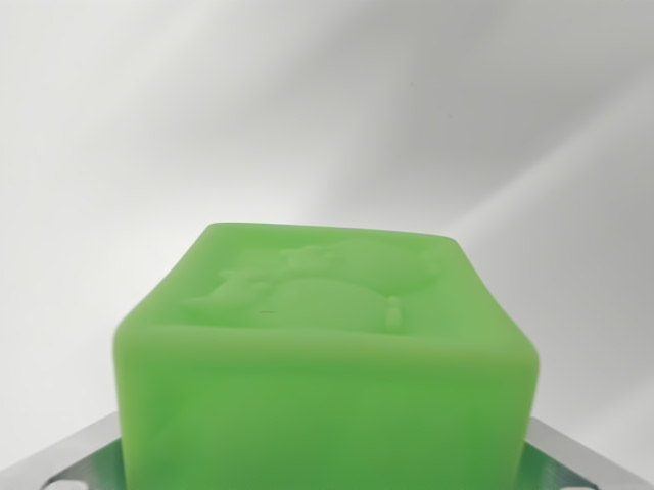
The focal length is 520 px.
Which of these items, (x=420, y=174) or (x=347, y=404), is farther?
(x=420, y=174)

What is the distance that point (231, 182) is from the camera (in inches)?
8.62

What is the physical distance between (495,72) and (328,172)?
77mm

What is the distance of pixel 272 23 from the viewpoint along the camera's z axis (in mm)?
200

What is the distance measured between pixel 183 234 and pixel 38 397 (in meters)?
0.112

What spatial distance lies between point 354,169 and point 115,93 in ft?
0.329

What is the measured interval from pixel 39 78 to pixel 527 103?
195mm

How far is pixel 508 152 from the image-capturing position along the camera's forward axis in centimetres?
21.4

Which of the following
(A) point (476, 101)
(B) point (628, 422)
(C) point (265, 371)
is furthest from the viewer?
(B) point (628, 422)

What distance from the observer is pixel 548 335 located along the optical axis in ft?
0.785

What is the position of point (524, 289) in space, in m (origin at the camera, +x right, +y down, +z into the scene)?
(0.085, 0.019, 0.233)

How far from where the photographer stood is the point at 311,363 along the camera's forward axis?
7.3 centimetres

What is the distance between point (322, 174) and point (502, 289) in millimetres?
96

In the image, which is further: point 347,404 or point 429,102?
point 429,102

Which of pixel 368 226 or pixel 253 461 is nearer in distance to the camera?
pixel 253 461

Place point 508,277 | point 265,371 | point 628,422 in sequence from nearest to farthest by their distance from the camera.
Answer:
point 265,371 → point 508,277 → point 628,422

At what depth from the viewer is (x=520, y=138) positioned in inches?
8.37

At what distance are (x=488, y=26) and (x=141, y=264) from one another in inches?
6.88

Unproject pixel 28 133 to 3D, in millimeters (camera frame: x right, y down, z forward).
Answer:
(-126, -46, 213)

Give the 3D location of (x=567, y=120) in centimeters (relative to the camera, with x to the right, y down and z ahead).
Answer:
(9.4, -5.1, 21.1)

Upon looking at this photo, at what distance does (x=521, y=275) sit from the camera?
0.757 feet

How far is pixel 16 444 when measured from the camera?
0.850 ft

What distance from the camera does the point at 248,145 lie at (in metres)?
0.214
